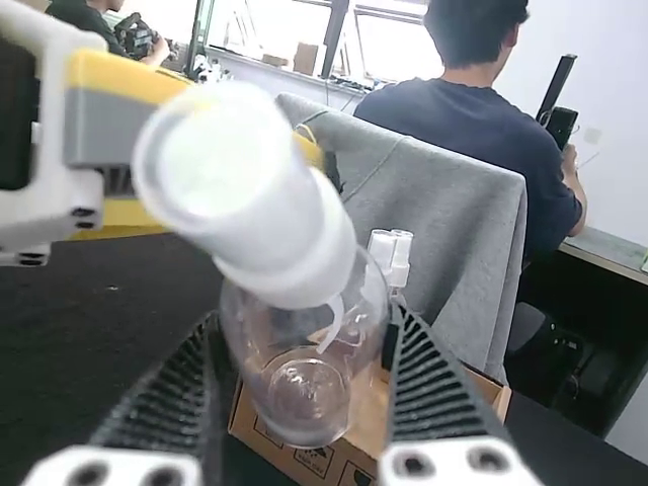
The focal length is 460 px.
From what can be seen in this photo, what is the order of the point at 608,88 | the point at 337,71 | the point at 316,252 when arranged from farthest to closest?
the point at 337,71 > the point at 608,88 > the point at 316,252

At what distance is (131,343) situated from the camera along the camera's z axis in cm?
35.7

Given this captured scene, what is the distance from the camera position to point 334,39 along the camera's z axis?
1708 mm

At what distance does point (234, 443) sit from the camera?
0.960ft

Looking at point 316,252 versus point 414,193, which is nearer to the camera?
point 316,252

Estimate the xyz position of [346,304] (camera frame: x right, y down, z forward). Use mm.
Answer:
(7, 16, 112)

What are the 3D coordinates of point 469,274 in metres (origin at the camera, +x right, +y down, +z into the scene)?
(0.200, 0.049, 0.605)

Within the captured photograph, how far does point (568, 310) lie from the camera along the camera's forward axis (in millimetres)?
1267

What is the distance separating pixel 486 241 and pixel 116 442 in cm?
57.0

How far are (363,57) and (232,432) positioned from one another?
1.610 m

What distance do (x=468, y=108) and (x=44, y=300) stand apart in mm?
679

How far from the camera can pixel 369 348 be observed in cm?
12.0

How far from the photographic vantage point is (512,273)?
592 mm

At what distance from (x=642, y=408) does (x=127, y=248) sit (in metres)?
1.314

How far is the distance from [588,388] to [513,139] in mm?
885

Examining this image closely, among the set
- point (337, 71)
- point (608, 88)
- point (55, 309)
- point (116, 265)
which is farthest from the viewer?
point (337, 71)

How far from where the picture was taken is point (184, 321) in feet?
1.323

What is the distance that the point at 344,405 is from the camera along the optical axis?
0.411 ft

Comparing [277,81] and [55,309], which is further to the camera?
[277,81]

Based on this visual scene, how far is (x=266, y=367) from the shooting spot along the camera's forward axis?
4.58 inches

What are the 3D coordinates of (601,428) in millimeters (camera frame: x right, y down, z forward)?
(749, 504, 1209)

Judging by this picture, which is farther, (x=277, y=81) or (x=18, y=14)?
(x=277, y=81)

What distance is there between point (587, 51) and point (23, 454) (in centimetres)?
161.7
